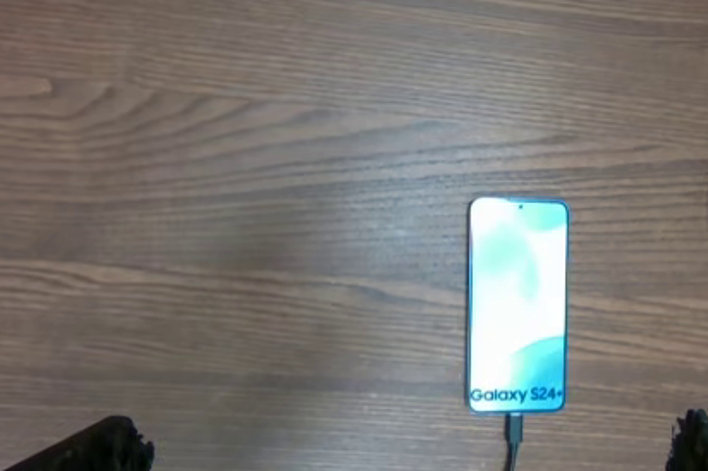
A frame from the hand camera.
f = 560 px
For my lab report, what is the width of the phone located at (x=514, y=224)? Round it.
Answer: 7 cm.
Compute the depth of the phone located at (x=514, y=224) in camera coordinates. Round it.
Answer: 41 cm.
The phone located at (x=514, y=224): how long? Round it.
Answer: 16 cm.
